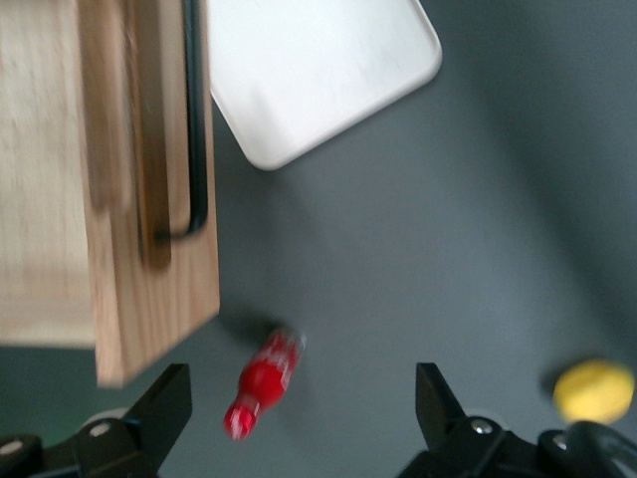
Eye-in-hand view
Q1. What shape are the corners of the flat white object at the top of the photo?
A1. Its corners are rounded.

Q2. Estimate the camera's range to the point at (424, 152). A rough figure will do.
A2. I'd estimate 19in.

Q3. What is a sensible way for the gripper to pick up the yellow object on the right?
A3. Grip it gently from both sides.

Q4. Camera distance of the point at (5, 218)? A rough figure will do.
A4. Approximately 13in.

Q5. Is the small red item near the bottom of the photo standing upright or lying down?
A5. It is lying down on its side.

Q6. Is the camera closer to the point at (30, 30) than to the bottle at (264, 382)? (Y/N)
A6. Y

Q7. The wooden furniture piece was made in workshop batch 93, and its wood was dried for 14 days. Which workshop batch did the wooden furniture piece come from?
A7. Batch 93

